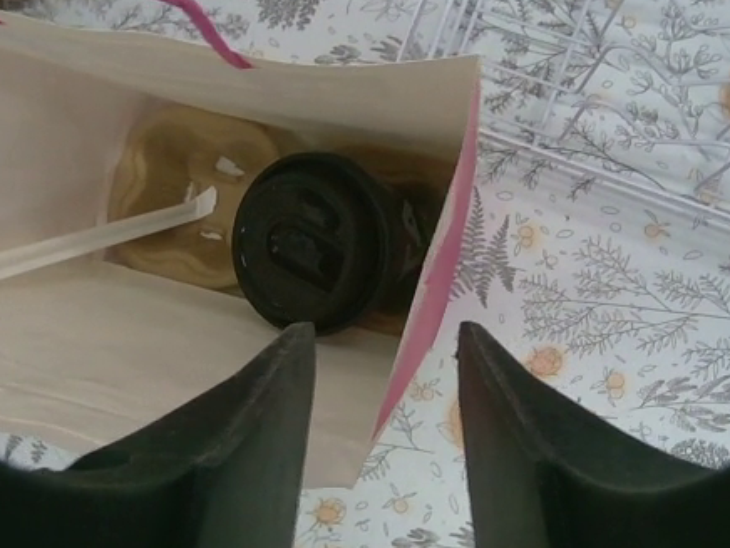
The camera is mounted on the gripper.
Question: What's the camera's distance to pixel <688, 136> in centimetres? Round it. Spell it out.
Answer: Forty centimetres.

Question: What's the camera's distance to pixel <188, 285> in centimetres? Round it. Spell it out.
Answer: Forty centimetres.

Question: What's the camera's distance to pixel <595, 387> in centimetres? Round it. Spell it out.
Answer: Forty-one centimetres.

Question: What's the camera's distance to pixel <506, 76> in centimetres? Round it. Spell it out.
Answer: Forty-two centimetres.

